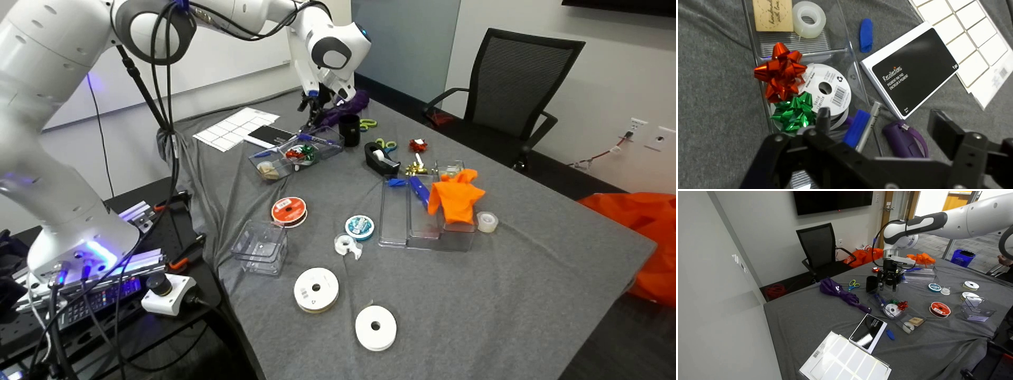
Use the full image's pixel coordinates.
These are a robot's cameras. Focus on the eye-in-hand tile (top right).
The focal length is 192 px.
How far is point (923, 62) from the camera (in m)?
0.365
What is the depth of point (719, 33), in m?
0.258
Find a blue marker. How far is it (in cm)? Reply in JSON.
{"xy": [856, 128], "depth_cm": 22.6}
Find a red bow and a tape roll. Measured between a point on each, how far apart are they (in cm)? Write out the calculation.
Red bow: at (782, 72), depth ~ 21.2 cm
Tape roll: at (811, 31), depth ~ 29.5 cm
Difference in the image plane ~ 7.5 cm
Depth difference = 29.5 - 21.2 = 8.3 cm
Total distance = sqrt(difference in the image plane**2 + depth difference**2) = sqrt(7.5**2 + 8.3**2) = 11.2 cm
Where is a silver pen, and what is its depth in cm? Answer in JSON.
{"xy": [868, 127], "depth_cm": 22.9}
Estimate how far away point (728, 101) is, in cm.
24.5
